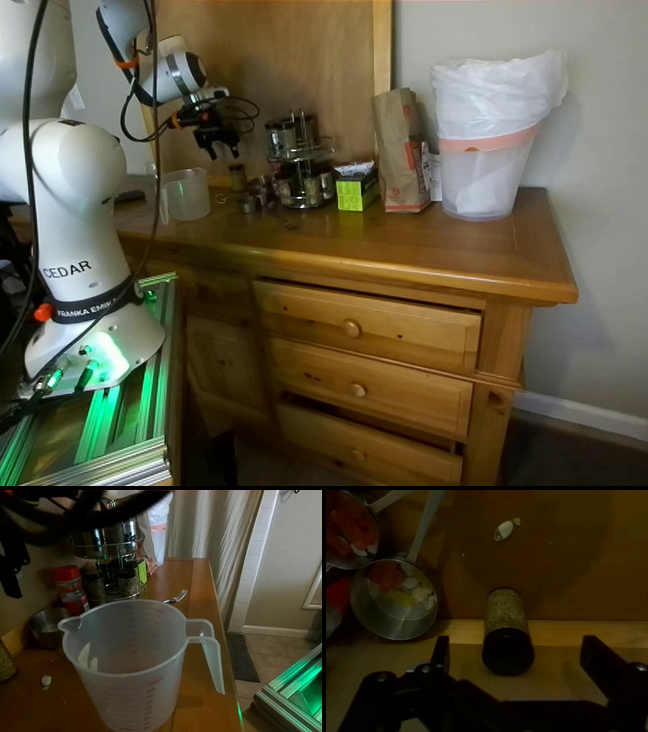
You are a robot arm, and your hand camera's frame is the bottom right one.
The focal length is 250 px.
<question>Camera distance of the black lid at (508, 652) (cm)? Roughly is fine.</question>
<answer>22 cm.</answer>
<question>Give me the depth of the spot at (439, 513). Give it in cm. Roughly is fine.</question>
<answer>24 cm.</answer>
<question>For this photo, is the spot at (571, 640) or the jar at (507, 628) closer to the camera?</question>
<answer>The jar at (507, 628).</answer>
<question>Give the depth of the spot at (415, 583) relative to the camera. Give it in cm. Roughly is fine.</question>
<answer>27 cm.</answer>
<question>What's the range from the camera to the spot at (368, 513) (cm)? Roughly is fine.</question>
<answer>21 cm.</answer>
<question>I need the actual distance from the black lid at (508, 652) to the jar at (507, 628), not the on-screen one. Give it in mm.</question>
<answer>22 mm.</answer>
